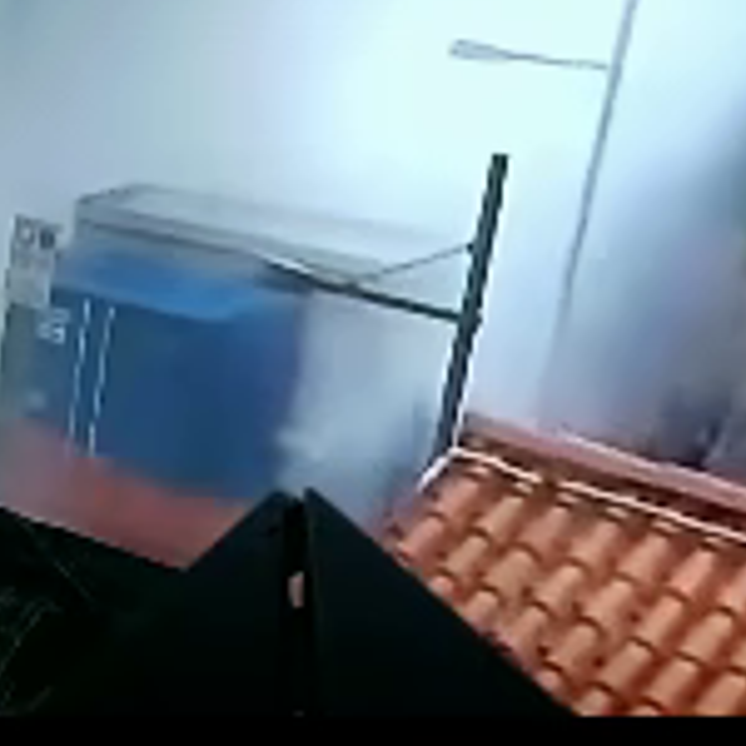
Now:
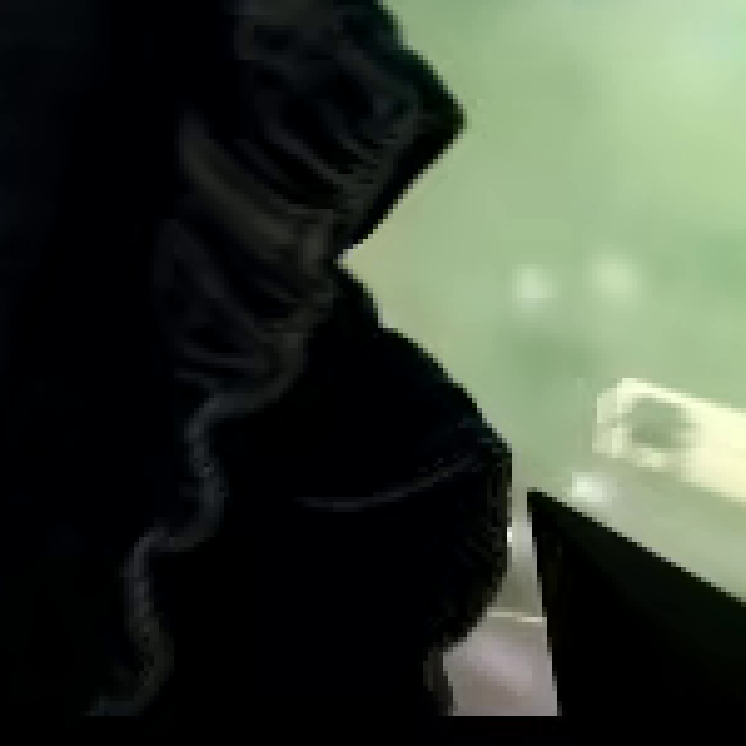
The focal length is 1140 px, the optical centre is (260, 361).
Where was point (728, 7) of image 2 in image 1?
out of view
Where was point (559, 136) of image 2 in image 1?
out of view
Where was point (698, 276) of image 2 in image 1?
out of view
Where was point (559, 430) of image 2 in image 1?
out of view
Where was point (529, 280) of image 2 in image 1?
out of view
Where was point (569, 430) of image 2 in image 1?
out of view
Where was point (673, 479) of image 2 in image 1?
out of view
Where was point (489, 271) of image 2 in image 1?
out of view
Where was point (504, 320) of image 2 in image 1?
out of view
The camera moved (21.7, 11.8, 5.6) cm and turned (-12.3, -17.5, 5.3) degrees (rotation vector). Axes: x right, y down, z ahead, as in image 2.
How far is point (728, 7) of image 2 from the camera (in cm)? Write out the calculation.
Same point in image 1: out of view, so can't triangulate
Depth by eye ≈ 24.4 cm
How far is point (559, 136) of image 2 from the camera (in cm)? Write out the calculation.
Same point in image 1: out of view, so can't triangulate
Depth by eye ≈ 27.2 cm
